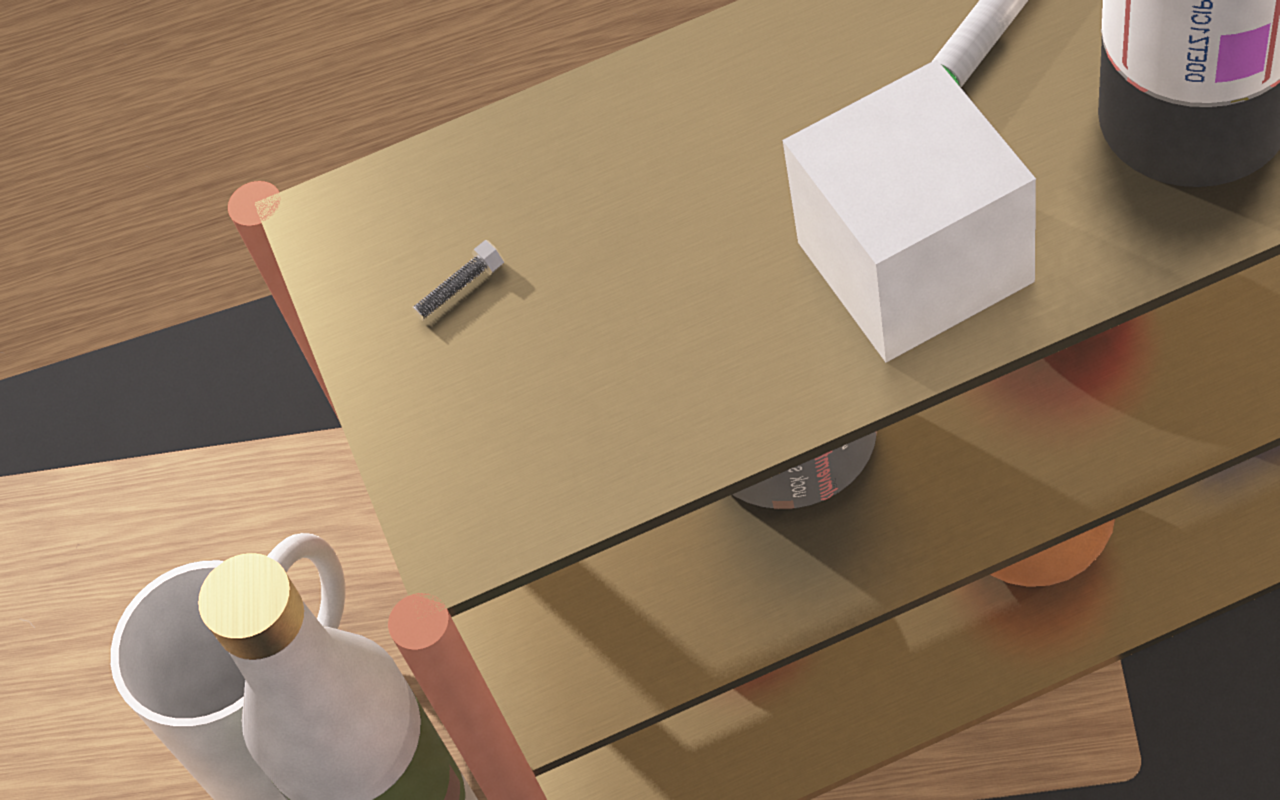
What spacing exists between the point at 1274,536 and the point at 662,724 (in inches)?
10.40

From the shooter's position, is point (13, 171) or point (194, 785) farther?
point (13, 171)

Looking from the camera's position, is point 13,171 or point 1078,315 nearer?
point 1078,315

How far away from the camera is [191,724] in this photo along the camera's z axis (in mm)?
806

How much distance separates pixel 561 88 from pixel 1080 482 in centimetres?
23.2

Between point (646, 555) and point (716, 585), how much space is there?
1.14 inches

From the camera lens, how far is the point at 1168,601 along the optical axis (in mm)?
887

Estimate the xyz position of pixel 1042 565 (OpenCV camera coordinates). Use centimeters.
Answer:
(16.0, 6.6, 86.0)

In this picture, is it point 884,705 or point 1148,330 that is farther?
point 884,705

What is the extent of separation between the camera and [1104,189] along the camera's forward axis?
0.678m

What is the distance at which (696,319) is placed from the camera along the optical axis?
2.219 feet

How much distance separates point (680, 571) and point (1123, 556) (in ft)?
0.727

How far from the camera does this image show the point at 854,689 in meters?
0.887

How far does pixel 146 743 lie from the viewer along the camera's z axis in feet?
3.052

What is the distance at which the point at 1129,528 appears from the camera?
0.906 m

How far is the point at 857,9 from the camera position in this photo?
0.730 metres

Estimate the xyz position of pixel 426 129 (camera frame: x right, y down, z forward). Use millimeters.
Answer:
(-221, -280, 2242)
